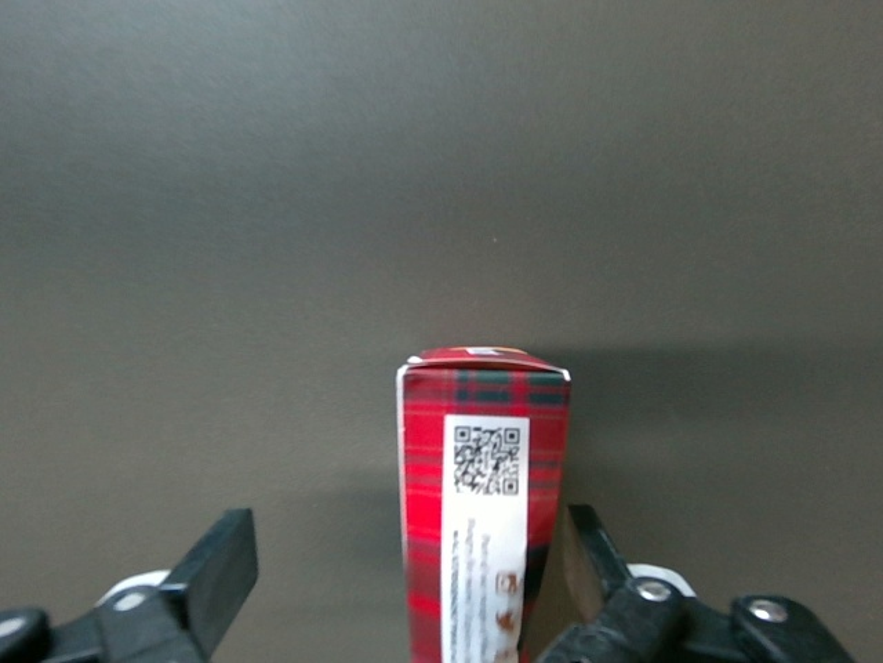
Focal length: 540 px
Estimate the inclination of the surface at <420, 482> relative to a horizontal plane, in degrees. 32
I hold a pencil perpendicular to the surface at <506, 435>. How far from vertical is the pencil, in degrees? 3
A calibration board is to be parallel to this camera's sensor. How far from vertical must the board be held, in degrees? 88
